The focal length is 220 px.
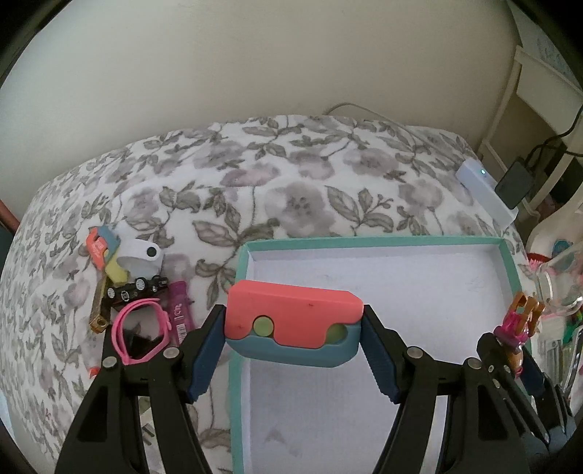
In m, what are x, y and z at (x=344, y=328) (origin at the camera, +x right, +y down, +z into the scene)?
(0.027, 0.039, 0.106)

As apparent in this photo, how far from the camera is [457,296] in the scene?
17.4cm

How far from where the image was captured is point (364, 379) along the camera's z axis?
15.0cm

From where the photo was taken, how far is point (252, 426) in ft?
0.44

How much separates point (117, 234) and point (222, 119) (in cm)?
27.7

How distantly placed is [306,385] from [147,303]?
0.484ft

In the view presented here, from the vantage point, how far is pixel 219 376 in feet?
0.52

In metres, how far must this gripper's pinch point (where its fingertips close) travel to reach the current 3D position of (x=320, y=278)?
0.07

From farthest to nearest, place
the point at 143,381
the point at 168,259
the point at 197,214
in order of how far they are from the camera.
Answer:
the point at 197,214 → the point at 168,259 → the point at 143,381

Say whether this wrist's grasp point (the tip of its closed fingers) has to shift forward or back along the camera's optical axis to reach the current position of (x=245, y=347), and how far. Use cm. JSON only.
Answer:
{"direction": "back", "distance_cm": 2.4}

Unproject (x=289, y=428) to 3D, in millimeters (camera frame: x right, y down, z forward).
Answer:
(-1, 138, 134)

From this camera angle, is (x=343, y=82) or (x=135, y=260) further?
(x=343, y=82)

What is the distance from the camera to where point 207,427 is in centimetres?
13.5

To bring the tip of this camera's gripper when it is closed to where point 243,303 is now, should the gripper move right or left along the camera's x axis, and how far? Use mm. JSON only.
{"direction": "left", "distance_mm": 23}

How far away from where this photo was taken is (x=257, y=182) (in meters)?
0.25

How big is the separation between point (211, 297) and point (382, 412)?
17.9 centimetres

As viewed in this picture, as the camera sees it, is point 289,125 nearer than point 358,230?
No

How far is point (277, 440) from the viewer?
0.13m

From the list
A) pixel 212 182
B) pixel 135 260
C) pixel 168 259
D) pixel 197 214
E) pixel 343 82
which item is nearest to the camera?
pixel 135 260

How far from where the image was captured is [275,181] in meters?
0.25

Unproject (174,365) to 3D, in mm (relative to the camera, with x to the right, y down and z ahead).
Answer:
(-43, 43, 68)

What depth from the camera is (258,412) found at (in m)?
0.14

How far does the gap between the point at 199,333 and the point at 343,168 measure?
24.3cm

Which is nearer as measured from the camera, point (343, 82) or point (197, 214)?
point (197, 214)

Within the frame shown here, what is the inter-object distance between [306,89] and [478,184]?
12.34 inches

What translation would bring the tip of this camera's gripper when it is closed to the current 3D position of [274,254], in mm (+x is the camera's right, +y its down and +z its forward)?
(-13, -32, 62)

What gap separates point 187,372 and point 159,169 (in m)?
0.32
